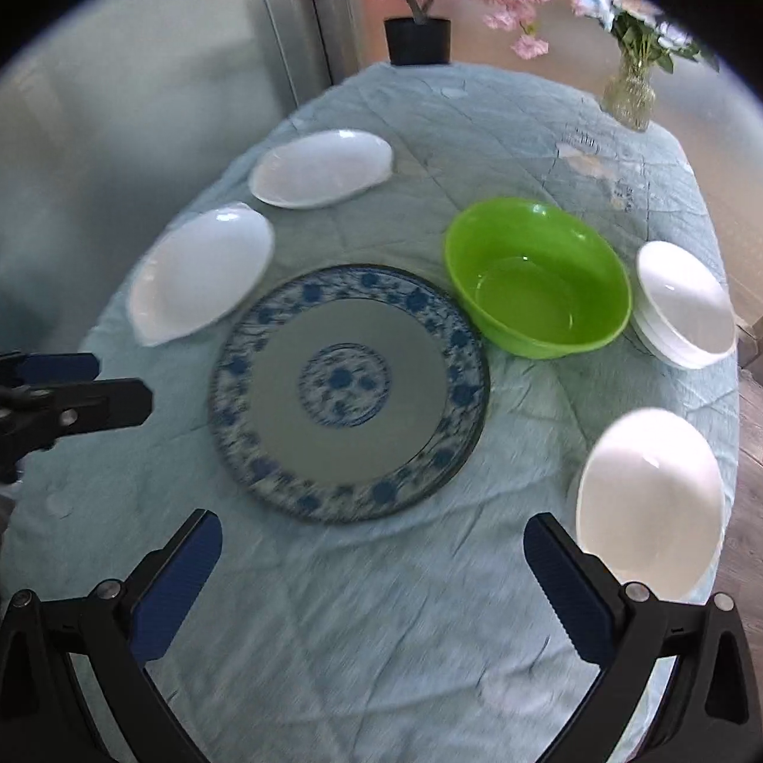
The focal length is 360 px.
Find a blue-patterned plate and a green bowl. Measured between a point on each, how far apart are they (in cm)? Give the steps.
Blue-patterned plate: pixel (350, 385), depth ≈ 23.2 cm
Green bowl: pixel (539, 282), depth ≈ 23.9 cm
Gap across the image ≈ 16.1 cm
Depth gap = 23.9 - 23.2 = 0.7 cm
Distance = sqrt(gap across the image^2 + depth gap^2) = sqrt(16.1^2 + 0.7^2) = 16.1 cm
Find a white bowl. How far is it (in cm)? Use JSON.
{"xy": [193, 276], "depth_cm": 28.5}
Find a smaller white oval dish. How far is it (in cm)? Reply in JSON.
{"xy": [324, 168], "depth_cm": 32.2}
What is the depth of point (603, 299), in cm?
20.7
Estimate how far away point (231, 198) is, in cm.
32.3
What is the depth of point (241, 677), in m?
0.17
